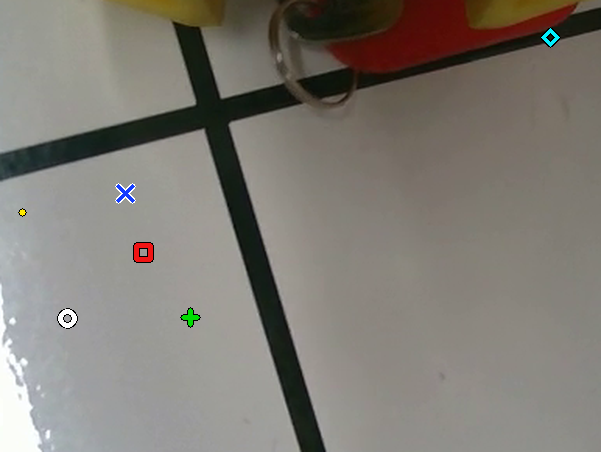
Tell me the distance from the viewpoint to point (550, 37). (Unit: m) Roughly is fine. 0.11 meters.
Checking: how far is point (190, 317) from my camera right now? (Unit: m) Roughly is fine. 0.10 meters.
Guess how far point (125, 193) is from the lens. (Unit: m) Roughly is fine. 0.10 meters.
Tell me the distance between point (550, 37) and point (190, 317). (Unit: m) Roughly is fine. 0.08 meters.
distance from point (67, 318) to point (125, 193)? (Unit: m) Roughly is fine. 0.02 meters.
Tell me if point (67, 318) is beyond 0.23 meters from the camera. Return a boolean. False
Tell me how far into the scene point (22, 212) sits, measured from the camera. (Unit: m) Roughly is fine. 0.09 meters.
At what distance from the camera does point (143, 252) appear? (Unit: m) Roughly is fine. 0.10 meters.
